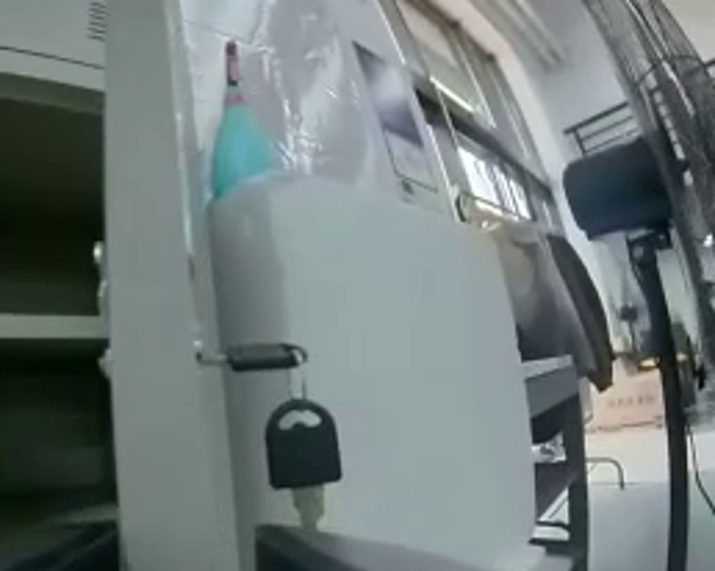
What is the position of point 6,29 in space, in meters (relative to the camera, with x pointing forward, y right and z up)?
(0.262, -0.294, 0.255)

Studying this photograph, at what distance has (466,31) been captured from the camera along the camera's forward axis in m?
4.65

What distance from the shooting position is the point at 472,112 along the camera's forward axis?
3.59m

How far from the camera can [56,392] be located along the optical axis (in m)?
0.53

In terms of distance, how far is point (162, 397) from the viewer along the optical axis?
0.297 feet

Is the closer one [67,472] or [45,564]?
[45,564]

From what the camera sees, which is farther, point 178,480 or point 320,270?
point 320,270

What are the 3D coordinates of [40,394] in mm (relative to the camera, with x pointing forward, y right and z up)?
(506, -482, -174)

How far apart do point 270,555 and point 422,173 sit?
166.9 cm

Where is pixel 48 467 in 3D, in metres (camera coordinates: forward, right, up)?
(0.485, -0.457, -0.289)

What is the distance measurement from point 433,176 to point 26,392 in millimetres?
1632

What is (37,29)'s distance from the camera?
0.29 m

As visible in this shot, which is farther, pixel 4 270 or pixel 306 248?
pixel 4 270

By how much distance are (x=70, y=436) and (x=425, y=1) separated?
16.051ft

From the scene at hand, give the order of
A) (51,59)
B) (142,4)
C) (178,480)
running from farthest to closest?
(51,59), (142,4), (178,480)

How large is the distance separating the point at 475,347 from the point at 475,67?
15.327ft

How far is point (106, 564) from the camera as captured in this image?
7.7 centimetres

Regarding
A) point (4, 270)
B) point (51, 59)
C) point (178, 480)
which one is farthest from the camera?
point (4, 270)

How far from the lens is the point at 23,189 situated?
0.42 m

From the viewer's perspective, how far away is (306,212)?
1.156 feet

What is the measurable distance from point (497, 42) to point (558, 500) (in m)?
5.43

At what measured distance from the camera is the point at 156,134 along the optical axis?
102 mm

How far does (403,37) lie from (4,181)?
2.55m
